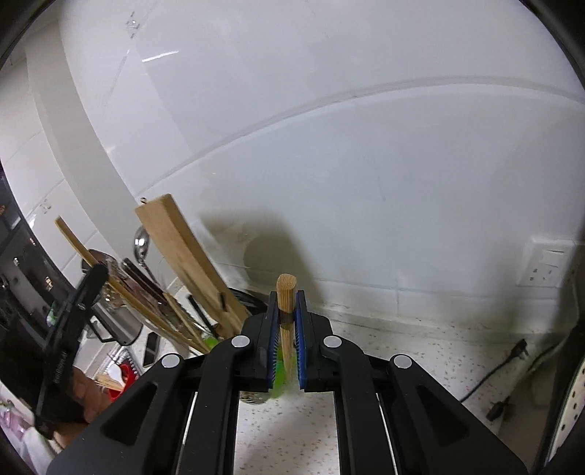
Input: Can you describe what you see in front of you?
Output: A bunch of kitchen utensils, several of them wooden, stands on a speckled white counter against a glossy white wall, with a black gripper in front and a thin wooden stick between its jaws.
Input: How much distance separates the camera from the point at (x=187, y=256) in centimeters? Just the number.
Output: 29.5
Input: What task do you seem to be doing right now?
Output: I seem to be putting a wooden utensil into the group of utensils on the counter, or taking it out.
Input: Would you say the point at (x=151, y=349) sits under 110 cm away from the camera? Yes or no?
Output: Yes.
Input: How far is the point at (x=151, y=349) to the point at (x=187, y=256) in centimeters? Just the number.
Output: 63.5
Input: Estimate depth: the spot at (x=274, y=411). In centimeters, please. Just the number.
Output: 37.3
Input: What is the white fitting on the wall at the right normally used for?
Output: Plugging in electrical devices.
